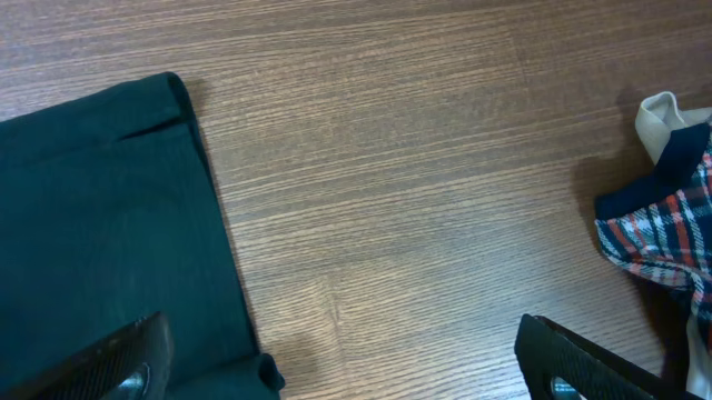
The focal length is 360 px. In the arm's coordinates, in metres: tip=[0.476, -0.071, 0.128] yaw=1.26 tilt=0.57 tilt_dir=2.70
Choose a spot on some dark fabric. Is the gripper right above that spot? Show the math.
Dark fabric: pixel (115, 248)
Spot straight below the gripper: (334, 283)
Error right in the image ≈ -0.138 m
Error up in the image ≈ 0.020 m
Image right, in the arm's axes = (cos(yaw), sin(yaw)) = (cos(1.26), sin(1.26)) = (0.306, 0.952)
Image up, in the arm's axes = (-sin(yaw), cos(yaw)) = (-0.952, 0.306)
Move = error right × image right + error up × image up = -0.138 × (0.306, 0.952) + 0.020 × (-0.952, 0.306) = (-0.061, -0.125) m
Goal = tip + move = (0.476, -0.071) + (-0.061, -0.125) = (0.415, -0.196) m
Length of the move = √((-0.061)² + (-0.125)²) = 0.139 m
Lined up (within 0.02 m)? 0.139 ≥ 0.02, so no
